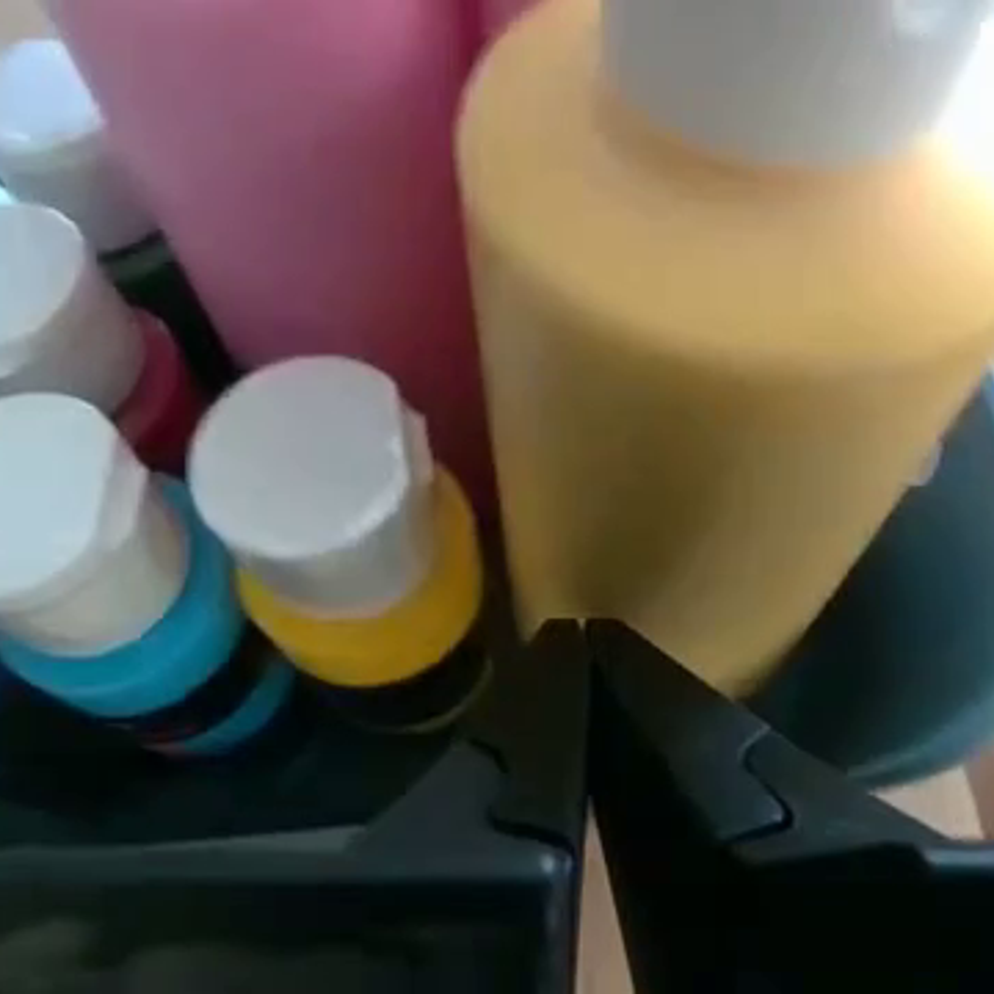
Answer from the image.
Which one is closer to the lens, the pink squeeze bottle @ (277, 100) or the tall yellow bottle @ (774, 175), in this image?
tall yellow bottle
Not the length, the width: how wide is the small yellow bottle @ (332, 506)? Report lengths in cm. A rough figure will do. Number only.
3
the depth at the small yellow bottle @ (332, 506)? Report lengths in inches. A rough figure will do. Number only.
4
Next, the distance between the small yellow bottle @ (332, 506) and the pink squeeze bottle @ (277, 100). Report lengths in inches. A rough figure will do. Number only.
2
